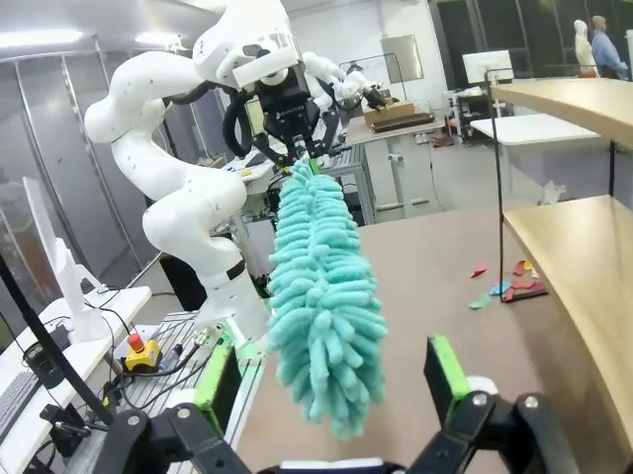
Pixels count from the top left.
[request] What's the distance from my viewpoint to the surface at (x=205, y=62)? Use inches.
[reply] about 19.3 in
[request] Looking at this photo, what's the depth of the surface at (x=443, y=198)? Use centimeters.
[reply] about 314.6 cm
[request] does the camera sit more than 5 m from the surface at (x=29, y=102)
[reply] no
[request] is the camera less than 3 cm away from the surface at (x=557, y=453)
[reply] no
